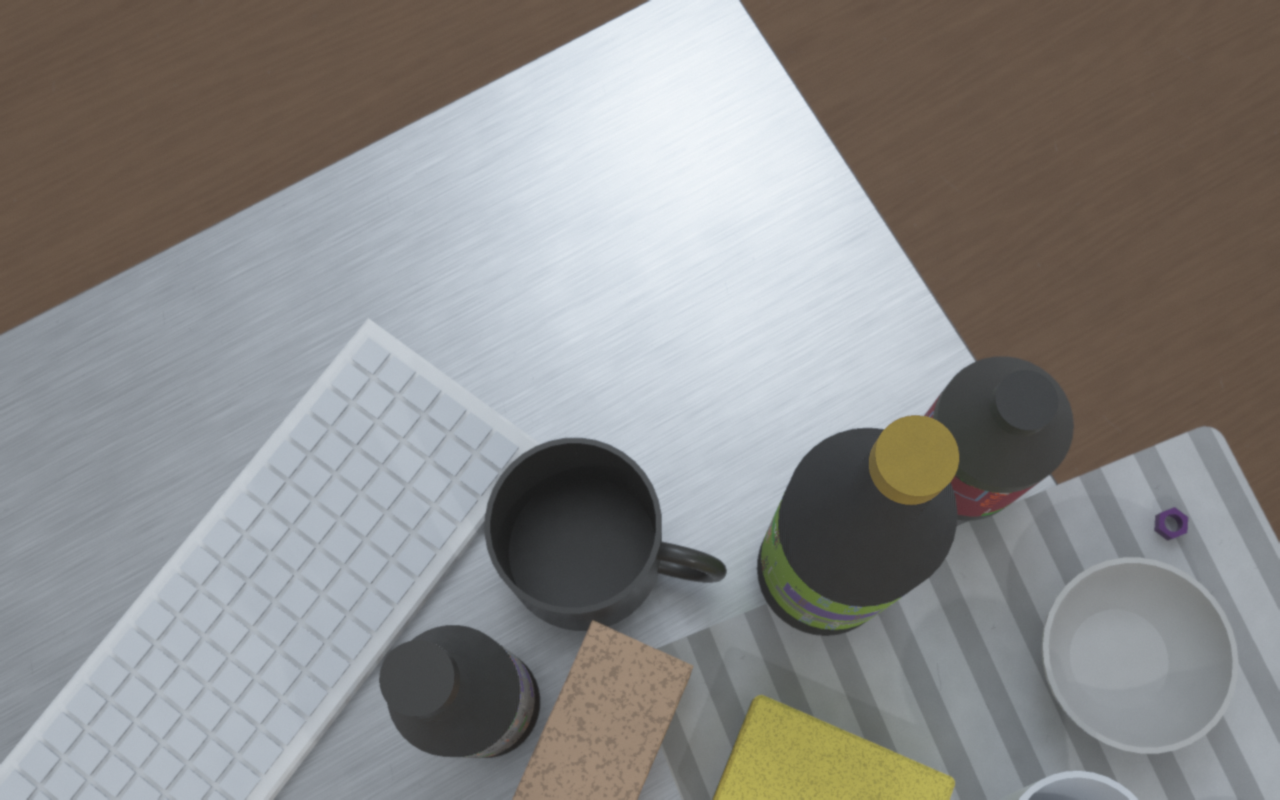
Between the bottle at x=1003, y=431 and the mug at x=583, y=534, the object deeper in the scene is the mug.
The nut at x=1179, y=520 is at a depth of 0.79 m.
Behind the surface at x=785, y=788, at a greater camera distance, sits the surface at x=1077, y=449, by 0.97 m.
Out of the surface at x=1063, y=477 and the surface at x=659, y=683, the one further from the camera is the surface at x=1063, y=477.
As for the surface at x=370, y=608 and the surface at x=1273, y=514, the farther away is the surface at x=1273, y=514.
